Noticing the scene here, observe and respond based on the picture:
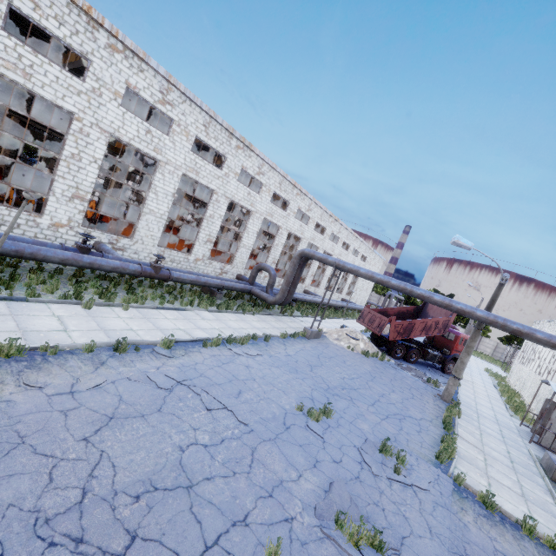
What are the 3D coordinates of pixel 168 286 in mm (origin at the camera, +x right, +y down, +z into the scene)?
(-6368, 478, 16109)

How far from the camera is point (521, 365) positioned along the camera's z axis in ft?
98.1

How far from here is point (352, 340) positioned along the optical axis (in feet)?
65.0

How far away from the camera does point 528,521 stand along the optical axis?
7.13 meters

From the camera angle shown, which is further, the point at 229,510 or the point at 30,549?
the point at 229,510

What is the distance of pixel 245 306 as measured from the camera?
57.3 feet

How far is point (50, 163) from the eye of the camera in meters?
49.2

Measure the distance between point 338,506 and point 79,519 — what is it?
4497 millimetres

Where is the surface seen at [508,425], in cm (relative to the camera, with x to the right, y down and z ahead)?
(1327, 848, 1600)

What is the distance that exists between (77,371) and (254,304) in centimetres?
1376

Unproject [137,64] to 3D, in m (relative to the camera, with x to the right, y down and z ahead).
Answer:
(-7.22, -10.98, 14.31)

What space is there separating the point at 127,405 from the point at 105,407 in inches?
16.9

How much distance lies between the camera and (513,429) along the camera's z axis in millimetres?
15570

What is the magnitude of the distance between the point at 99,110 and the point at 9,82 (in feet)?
10.6

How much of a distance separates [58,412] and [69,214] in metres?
12.6

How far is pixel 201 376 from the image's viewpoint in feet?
27.9

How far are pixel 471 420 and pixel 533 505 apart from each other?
19.9ft

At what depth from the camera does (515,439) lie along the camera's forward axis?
46.2ft

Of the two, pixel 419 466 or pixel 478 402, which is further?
pixel 478 402

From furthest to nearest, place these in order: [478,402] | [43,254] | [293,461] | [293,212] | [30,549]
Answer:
[293,212] > [478,402] > [43,254] > [293,461] > [30,549]

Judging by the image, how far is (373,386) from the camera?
44.9 ft

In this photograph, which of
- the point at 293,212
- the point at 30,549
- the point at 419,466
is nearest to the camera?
the point at 30,549
